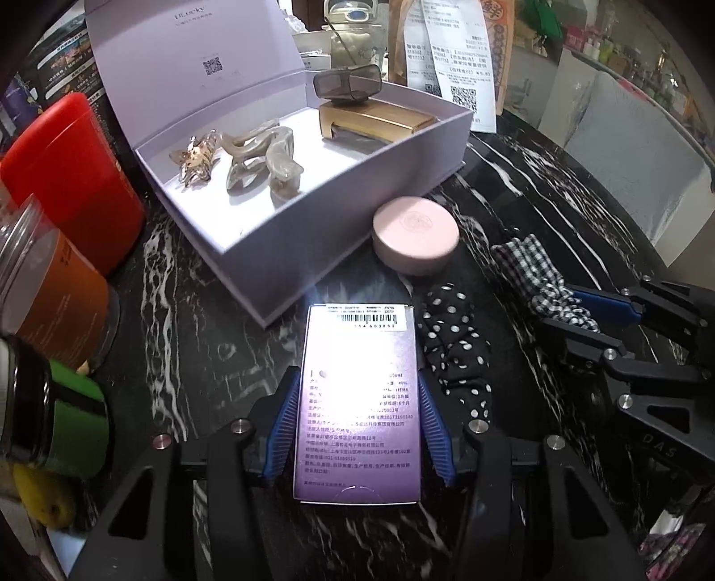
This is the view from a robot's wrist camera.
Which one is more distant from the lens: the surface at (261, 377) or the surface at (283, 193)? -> I think the surface at (283, 193).
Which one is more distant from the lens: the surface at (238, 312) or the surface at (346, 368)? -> I think the surface at (238, 312).
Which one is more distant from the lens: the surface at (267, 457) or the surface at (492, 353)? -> I think the surface at (492, 353).
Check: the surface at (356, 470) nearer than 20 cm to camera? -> Yes
